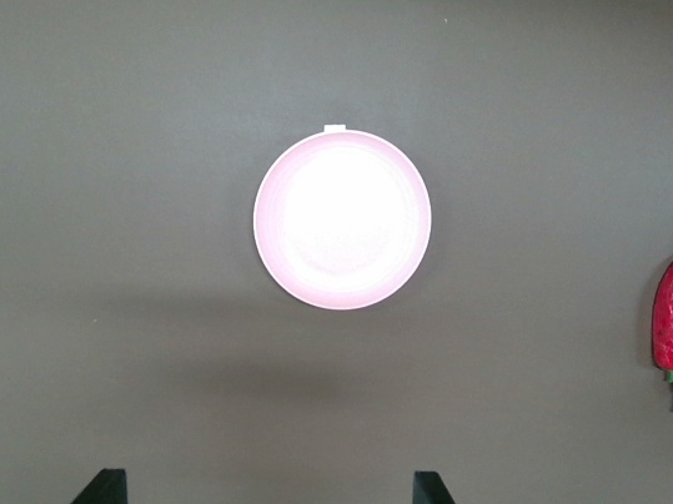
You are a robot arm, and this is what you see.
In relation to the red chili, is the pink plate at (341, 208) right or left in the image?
Left

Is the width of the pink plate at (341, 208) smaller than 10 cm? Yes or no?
No

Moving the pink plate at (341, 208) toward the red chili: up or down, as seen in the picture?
Down

